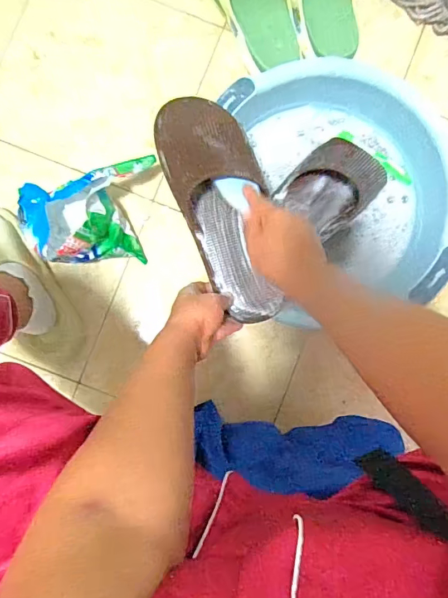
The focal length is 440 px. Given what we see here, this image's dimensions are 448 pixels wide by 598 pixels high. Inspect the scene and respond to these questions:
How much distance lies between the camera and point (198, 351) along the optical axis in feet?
1.55

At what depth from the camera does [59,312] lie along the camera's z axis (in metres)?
0.68

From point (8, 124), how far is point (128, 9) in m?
0.26

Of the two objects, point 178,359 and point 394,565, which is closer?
point 394,565

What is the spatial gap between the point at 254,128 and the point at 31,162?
36.8 centimetres

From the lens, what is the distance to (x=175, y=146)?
513 mm

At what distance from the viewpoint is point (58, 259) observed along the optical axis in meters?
0.59

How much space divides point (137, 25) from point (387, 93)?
0.40 meters

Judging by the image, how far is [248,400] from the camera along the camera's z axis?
717mm

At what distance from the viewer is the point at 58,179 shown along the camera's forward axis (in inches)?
28.59

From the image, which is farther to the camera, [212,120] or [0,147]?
[0,147]

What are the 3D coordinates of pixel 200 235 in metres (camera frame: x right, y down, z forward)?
(-0.029, -0.078, 0.545)

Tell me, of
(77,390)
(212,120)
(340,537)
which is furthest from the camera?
(77,390)

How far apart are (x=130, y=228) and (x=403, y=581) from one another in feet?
1.95

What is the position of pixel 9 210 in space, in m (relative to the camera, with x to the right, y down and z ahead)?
(-0.336, -0.139, 0.689)

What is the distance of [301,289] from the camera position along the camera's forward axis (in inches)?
15.46

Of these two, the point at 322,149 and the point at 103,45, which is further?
the point at 103,45

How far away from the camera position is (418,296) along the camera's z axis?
588 millimetres

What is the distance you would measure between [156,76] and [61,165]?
212 mm

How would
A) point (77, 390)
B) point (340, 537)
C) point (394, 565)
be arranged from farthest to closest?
point (77, 390)
point (340, 537)
point (394, 565)

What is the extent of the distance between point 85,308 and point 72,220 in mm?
138

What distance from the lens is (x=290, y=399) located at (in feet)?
2.34

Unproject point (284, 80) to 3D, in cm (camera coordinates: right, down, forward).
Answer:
(8.9, -31.9, 64.4)
